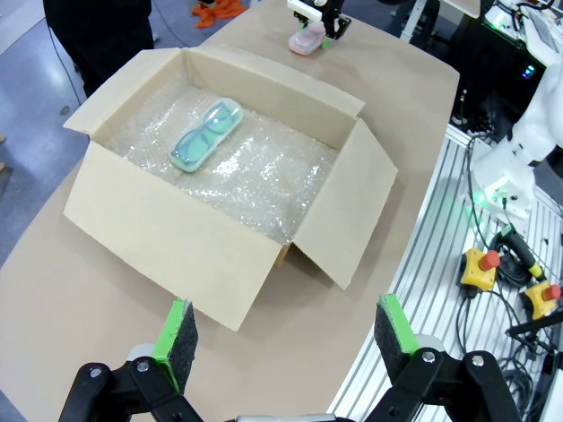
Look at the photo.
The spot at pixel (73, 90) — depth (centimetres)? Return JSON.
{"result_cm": 174.9}
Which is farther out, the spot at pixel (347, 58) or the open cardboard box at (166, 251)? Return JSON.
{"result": "spot at pixel (347, 58)"}
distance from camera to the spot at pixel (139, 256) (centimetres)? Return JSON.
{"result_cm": 41.9}
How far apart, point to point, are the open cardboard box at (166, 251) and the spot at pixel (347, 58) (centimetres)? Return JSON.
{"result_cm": 61.0}
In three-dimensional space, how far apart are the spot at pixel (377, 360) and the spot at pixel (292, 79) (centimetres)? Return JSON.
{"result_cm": 55.9}
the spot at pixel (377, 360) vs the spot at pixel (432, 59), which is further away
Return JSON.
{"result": "spot at pixel (432, 59)"}
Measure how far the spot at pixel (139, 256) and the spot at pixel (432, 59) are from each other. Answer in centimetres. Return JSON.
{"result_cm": 87.0}
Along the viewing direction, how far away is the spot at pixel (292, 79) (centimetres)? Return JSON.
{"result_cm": 55.6}
